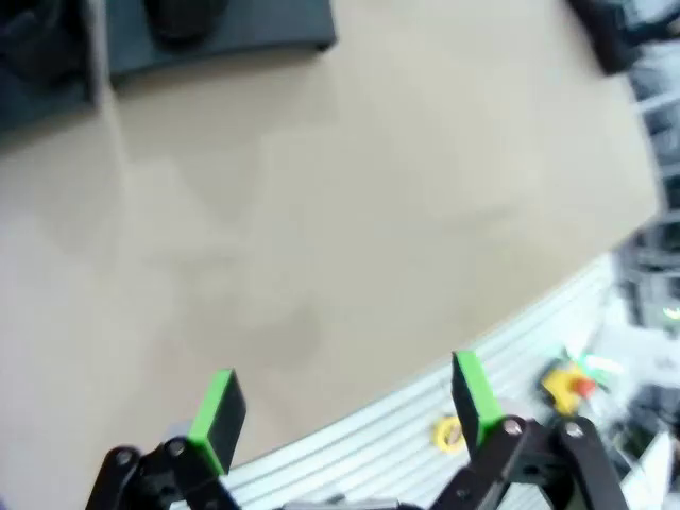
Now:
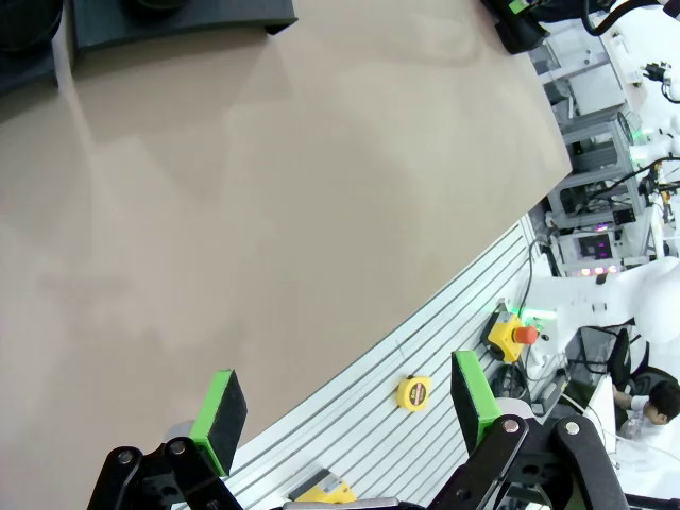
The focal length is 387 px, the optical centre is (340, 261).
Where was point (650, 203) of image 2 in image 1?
out of view
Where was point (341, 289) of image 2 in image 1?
[368, 327]
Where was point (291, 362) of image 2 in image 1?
[302, 394]
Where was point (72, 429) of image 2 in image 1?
[85, 418]
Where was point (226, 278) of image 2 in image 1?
[245, 304]
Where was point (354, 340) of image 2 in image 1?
[375, 380]
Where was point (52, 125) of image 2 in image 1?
[91, 143]
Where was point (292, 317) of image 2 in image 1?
[310, 349]
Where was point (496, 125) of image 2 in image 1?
[576, 157]
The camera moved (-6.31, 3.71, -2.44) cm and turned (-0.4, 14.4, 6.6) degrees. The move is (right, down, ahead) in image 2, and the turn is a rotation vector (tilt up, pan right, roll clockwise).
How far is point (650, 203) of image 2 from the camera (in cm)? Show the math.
In image 1: out of view, so can't triangulate
Estimated depth ~ 194.0 cm
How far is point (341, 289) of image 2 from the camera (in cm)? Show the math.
In image 1: (368, 327)
Lens distortion: small
Without the rotation = (368, 327) rotated by (0.4, -14.4, -6.6) degrees = (278, 327)
Parallax in x = 278 - 341 = -63 px
Pixels from centre = 278 - 340 = -62 px
Depth = (focal length * move right - pixels from centre * move ahead) / parallax = (387 * (-6.31) - (-62) * (-2.44)) / (-63) = (-2441.97 - 151.28) / (-63) = -2593.25 / (-63) = 41.2 cm
